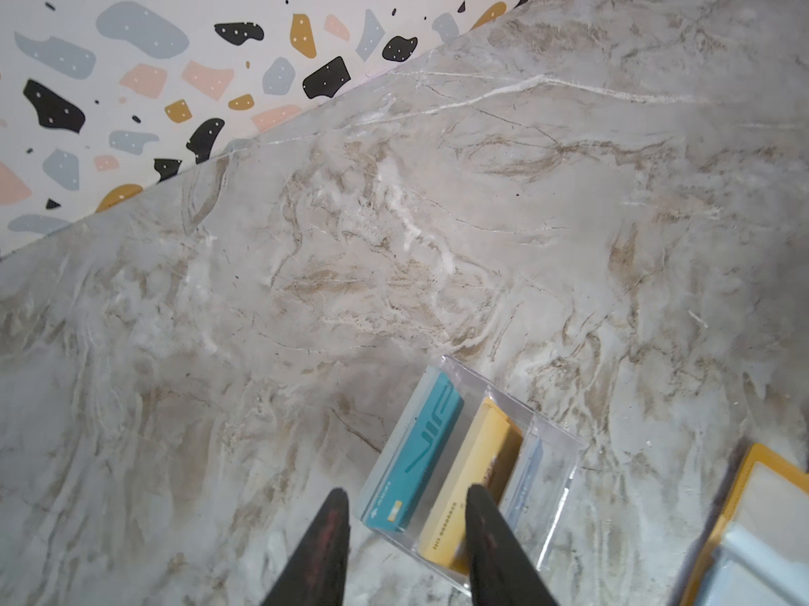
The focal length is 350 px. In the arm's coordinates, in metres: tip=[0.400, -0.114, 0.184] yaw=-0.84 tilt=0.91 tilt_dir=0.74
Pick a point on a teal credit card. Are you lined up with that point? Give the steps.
Teal credit card: at (414, 464)
Where the gripper would land if it went straight down: (405, 501)
Offset right in the image ≈ 0.005 m
Offset up in the image ≈ 0.017 m
Image right, in the arm's axes = (cos(yaw), sin(yaw)) = (cos(-0.84), sin(-0.84)) = (0.667, -0.745)
Image up, in the arm's axes = (-sin(yaw), cos(yaw)) = (0.745, 0.667)
Move = offset right × image right + offset up × image up = 0.005 × (0.667, -0.745) + 0.017 × (0.745, 0.667) = (0.016, 0.008) m
Target = tip + move = (0.400, -0.114) + (0.016, 0.008) = (0.416, -0.106) m
Length of the move = √(0.016² + 0.008²) = 0.018 m
Lined up (within 0.02 m)? 0.018 < 0.02, so yes
